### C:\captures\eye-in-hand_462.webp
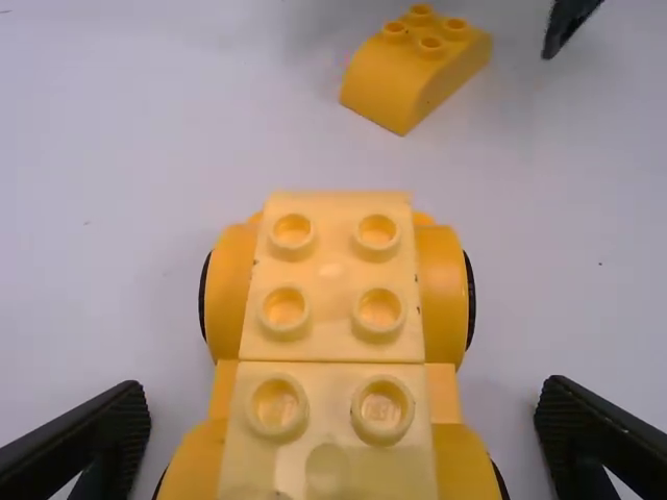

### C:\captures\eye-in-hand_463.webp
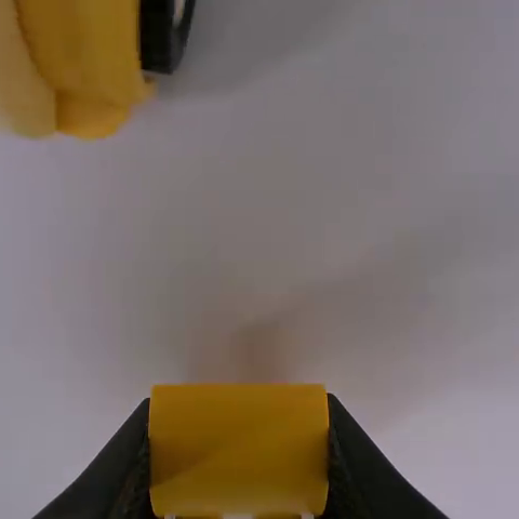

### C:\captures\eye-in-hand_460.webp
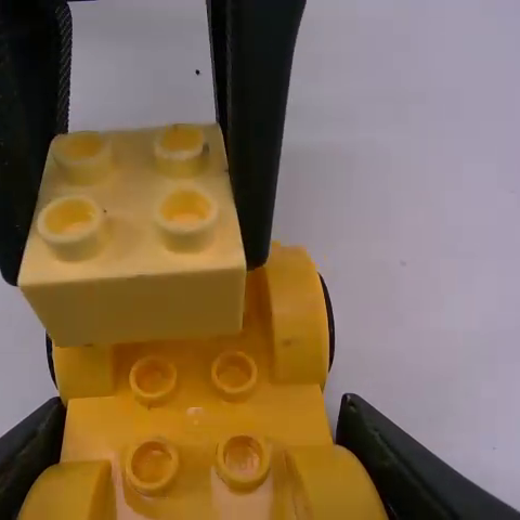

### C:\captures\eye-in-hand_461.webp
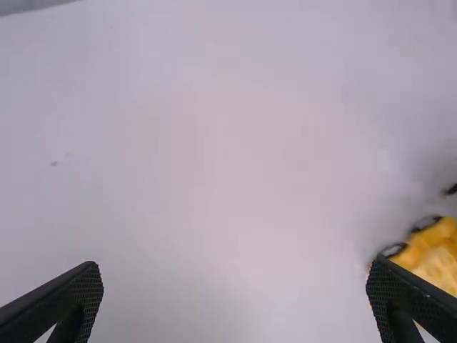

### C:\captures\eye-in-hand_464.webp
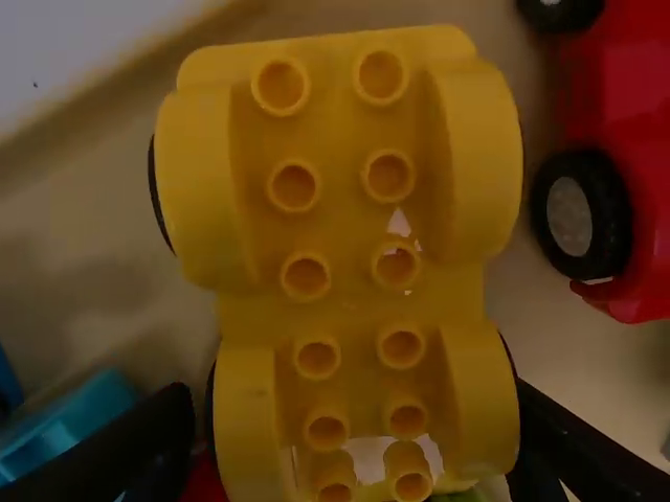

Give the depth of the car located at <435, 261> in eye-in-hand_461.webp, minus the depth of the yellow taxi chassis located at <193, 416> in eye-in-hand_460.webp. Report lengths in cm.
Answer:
12.9 cm
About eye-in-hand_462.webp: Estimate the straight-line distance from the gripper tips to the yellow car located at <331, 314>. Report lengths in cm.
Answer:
3.3 cm
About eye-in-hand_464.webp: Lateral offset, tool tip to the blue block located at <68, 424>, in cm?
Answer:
5.7 cm to the left
